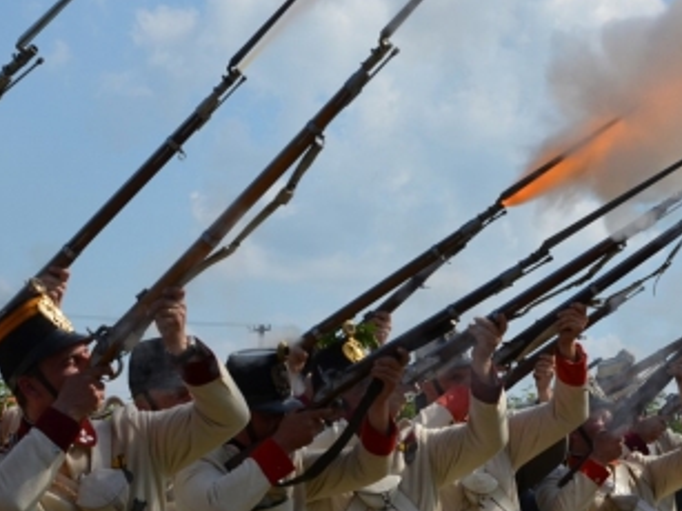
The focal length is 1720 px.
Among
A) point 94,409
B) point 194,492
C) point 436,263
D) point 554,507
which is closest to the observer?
point 94,409

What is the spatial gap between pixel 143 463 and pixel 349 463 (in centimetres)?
170

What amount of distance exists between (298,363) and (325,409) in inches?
41.7

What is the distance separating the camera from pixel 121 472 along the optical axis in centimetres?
717

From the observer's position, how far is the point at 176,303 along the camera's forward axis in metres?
7.15

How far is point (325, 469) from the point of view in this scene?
8641mm

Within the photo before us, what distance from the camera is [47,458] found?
652cm

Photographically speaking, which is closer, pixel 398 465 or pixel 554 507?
pixel 398 465

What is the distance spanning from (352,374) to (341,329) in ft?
3.83

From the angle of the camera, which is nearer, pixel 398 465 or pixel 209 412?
pixel 209 412

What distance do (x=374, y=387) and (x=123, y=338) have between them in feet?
6.00

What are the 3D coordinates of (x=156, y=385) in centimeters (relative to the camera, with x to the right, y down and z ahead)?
(-94, 67, 880)

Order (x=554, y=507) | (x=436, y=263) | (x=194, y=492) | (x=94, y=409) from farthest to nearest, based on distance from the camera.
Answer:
(x=554, y=507), (x=436, y=263), (x=194, y=492), (x=94, y=409)

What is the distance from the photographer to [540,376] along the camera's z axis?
1171 centimetres

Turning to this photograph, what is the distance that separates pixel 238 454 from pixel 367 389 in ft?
2.28

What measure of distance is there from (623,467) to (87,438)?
632cm

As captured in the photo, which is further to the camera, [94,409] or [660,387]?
[660,387]

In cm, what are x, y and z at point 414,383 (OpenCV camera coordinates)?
(41, 71, 949)

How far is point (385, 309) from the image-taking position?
999 cm

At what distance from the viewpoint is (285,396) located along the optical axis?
822 cm

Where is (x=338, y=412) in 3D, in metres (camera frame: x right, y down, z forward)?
(-0.01, 0.75, 8.18)

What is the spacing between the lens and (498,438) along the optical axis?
9405mm

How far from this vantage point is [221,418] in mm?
7185
